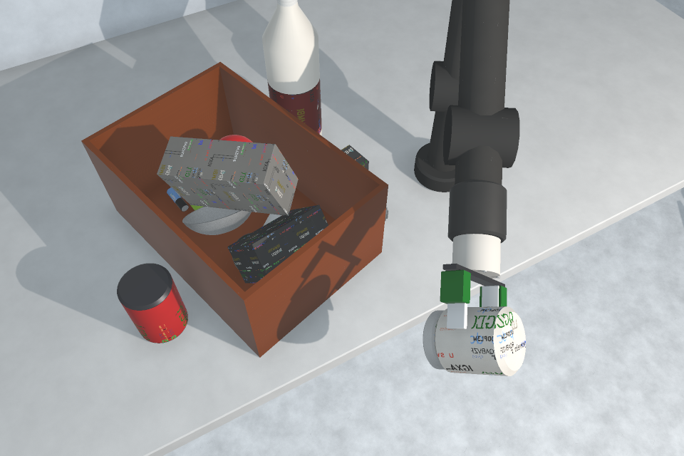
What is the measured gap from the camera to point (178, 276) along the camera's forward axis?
923 millimetres

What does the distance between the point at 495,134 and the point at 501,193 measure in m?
0.072

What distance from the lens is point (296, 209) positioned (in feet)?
2.930

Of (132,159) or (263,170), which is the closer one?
(263,170)

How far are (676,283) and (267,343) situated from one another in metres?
1.537

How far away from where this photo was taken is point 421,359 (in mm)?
1686

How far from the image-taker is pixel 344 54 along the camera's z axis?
1251 mm

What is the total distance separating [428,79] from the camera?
1.203m

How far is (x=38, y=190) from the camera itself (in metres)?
1.027

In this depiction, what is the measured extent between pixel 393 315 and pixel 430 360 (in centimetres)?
21.2

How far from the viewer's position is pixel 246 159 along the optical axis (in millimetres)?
767

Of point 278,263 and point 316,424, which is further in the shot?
point 316,424

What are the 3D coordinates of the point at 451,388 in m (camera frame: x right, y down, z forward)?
(0.308, 0.452, 1.635)

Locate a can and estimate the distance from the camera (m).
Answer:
(152, 302), 0.771 m

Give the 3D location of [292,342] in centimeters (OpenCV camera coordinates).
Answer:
(-7.3, 16.9, 85.7)

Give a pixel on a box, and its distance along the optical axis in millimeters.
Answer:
(276, 242), 804 millimeters

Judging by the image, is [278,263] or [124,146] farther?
[124,146]

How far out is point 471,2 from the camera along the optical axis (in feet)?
2.316

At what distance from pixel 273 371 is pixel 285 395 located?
0.837 m
